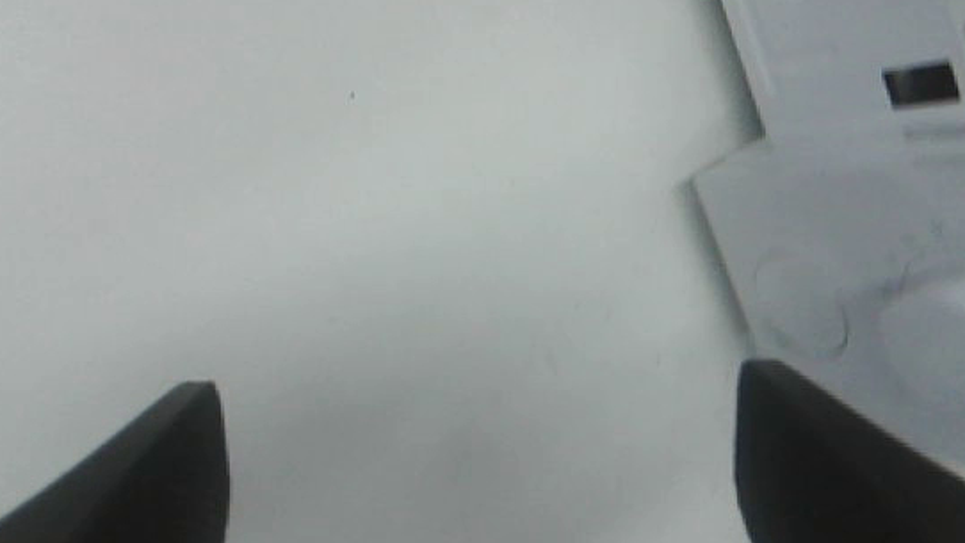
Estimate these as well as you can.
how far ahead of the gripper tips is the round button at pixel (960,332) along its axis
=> Around 8.1 centimeters forward.
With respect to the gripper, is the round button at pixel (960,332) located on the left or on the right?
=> I'd say right.
